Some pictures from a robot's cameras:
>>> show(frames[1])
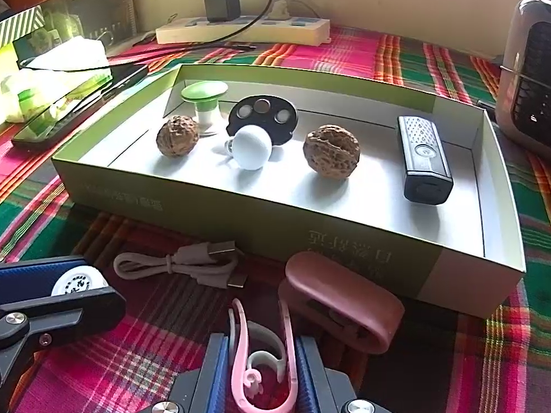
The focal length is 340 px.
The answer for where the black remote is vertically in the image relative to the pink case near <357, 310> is up.
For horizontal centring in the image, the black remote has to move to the left.
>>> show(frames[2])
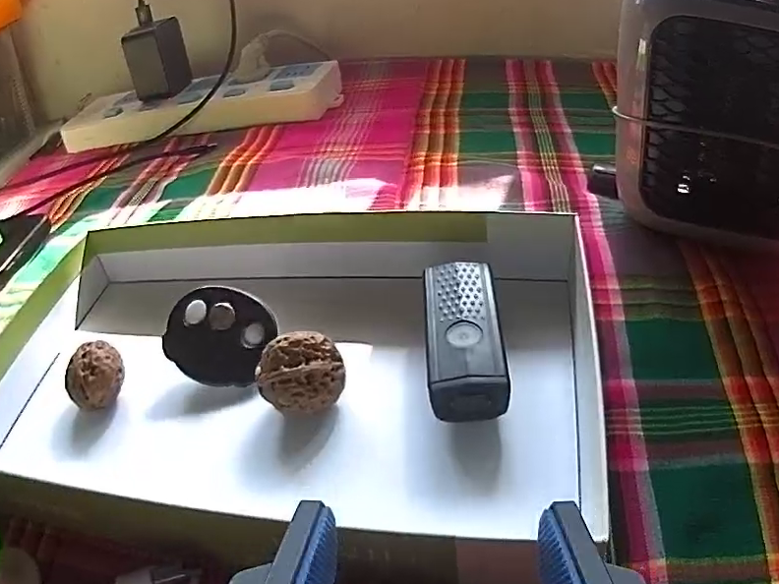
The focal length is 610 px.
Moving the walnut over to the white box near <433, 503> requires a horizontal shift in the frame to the right.
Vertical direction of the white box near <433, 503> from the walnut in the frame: down
